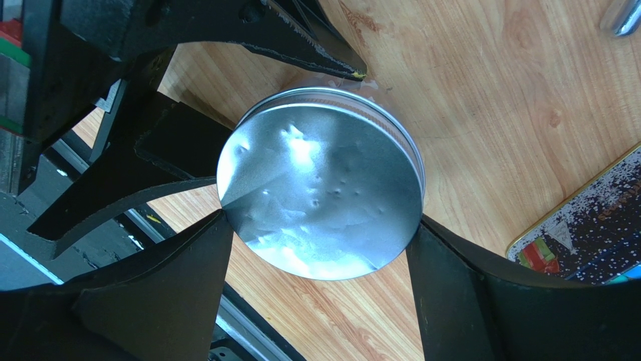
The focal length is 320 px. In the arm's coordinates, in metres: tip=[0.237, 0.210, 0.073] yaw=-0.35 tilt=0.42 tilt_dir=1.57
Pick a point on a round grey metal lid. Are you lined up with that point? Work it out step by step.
Round grey metal lid: at (321, 186)
Where the gripper would land: (314, 216)
Offset right in the image ≈ 0.006 m
Offset up in the image ≈ 0.027 m
Image right, in the arm's axes = (cos(yaw), sin(yaw)) = (cos(-0.35), sin(-0.35)) = (0.939, -0.343)
Image up, in the arm's axes = (-sin(yaw), cos(yaw)) = (0.343, 0.939)
Move = offset right * image right + offset up * image up = 0.006 * (0.939, -0.343) + 0.027 * (0.343, 0.939) = (0.015, 0.023) m
New position = tip + move = (0.237, 0.210) + (0.015, 0.023) = (0.252, 0.233) m
Distance to move = sqrt(0.015^2 + 0.023^2) = 0.027 m
Lined up (within 0.02 m)? 0.027 >= 0.02, so no
